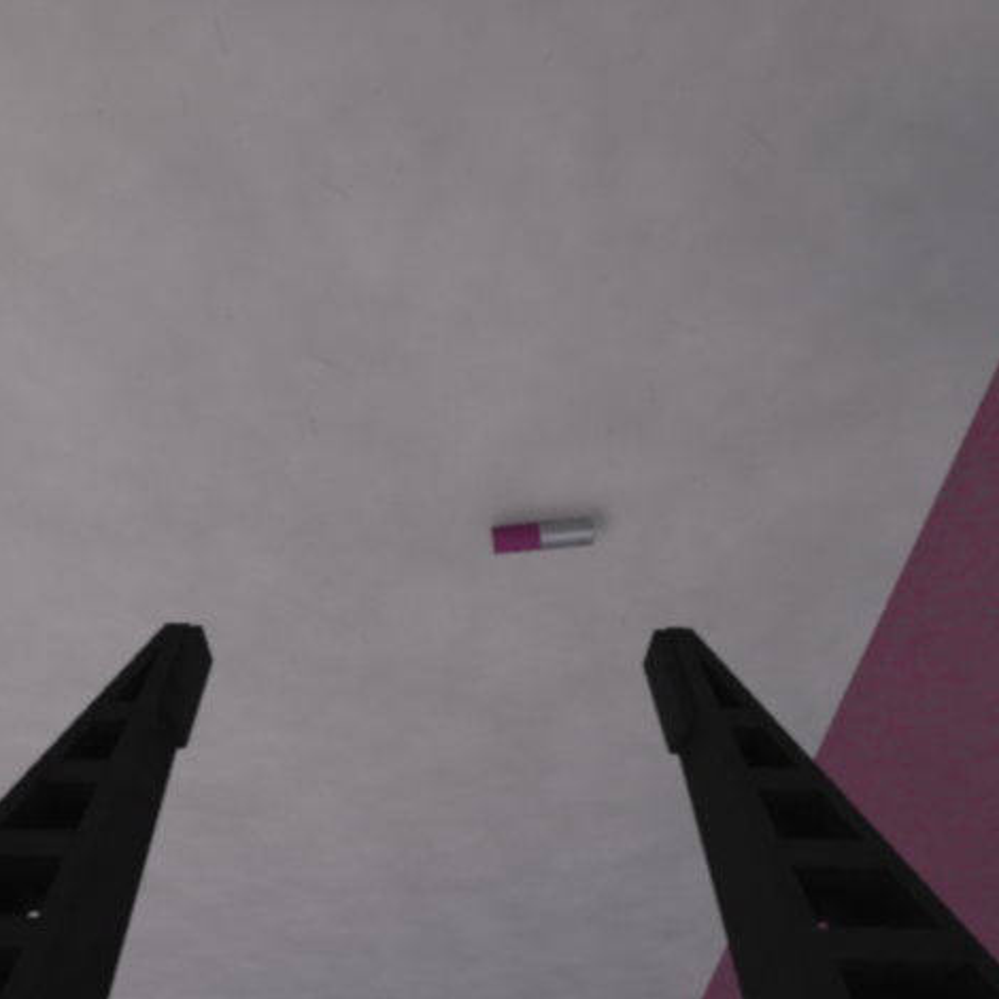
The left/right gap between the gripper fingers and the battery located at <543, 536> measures 6 cm right.
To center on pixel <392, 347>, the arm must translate left.
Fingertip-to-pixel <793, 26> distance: 23 cm.
